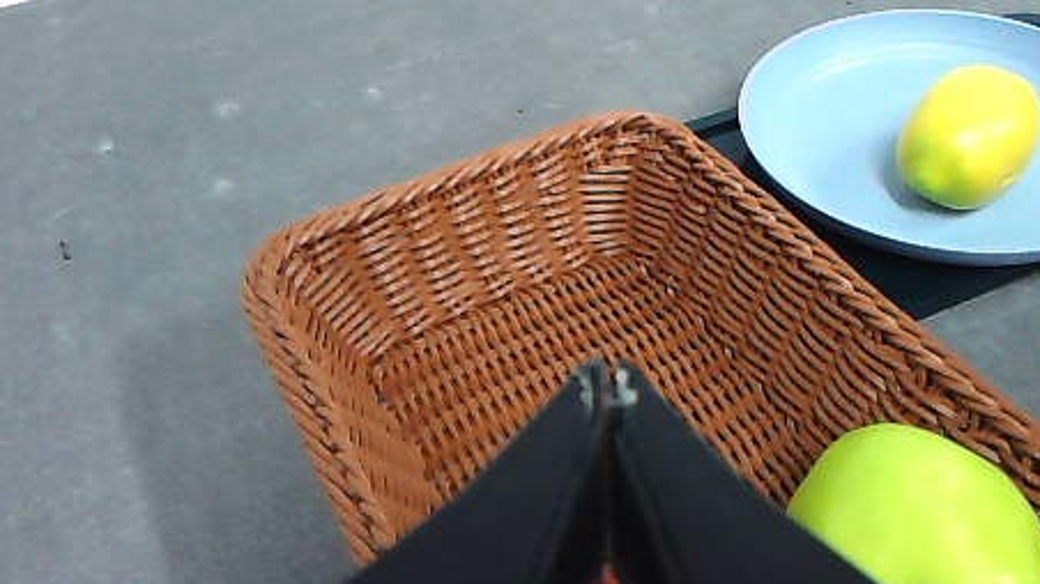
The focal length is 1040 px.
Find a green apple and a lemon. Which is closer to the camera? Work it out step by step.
Green apple: at (914, 506), depth ~ 27.7 cm
Lemon: at (969, 139), depth ~ 45.5 cm
Comparison: 27.7 < 45.5
Closer to the camera: green apple
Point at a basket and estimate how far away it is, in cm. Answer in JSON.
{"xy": [422, 311], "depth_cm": 43.5}
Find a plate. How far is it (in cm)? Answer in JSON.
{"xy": [827, 102], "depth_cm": 55.2}
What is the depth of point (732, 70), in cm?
59.7
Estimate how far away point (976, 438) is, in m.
0.328
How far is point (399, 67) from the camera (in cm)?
61.3
